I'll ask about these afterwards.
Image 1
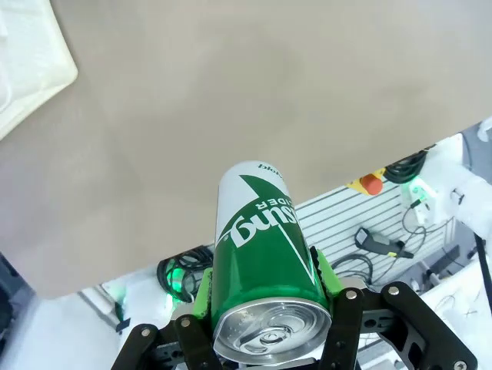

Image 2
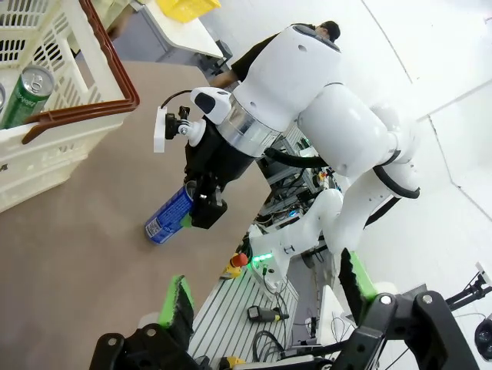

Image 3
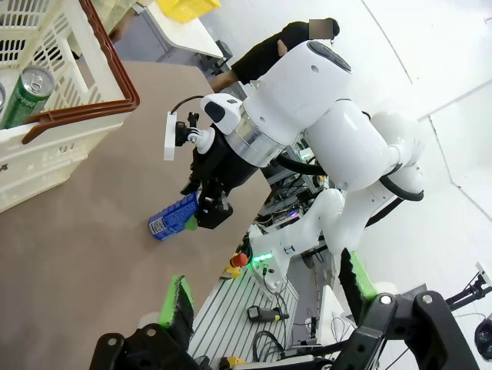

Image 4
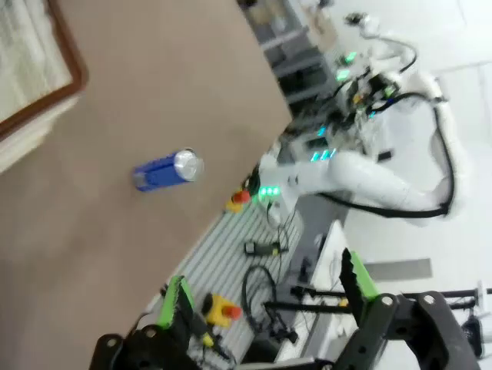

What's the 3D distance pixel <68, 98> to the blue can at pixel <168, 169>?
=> Just about 22 centimetres.
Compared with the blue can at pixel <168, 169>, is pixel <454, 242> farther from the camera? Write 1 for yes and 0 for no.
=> 1
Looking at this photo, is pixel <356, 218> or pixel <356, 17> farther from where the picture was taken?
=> Looks like pixel <356, 218>.
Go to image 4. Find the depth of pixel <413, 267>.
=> About 83 centimetres from the camera.
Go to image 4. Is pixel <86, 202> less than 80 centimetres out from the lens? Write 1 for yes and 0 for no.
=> 1
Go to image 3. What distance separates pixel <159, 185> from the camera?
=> Looks like 58 centimetres.
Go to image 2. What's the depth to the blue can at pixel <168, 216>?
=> That's 46 centimetres.
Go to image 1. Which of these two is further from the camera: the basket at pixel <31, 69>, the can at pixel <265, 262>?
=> It's the basket.
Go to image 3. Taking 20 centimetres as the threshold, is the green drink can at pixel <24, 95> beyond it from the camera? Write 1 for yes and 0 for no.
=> 1
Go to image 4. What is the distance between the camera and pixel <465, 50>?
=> 248 centimetres, roughly.
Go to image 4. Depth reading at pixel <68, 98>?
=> Approximately 21 centimetres.
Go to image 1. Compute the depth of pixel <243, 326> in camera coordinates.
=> It's about 10 centimetres away.
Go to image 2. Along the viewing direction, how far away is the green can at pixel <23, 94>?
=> Looks like 24 centimetres.
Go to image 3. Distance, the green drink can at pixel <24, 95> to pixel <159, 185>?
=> About 37 centimetres.
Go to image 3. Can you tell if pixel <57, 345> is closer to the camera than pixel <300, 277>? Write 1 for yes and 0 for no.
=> 1
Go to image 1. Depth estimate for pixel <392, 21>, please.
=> Approximately 34 centimetres.
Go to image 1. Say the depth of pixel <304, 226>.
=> It's about 67 centimetres away.
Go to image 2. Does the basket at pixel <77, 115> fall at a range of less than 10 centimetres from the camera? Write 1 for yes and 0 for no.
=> 0
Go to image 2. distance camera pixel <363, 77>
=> 348 centimetres, roughly.
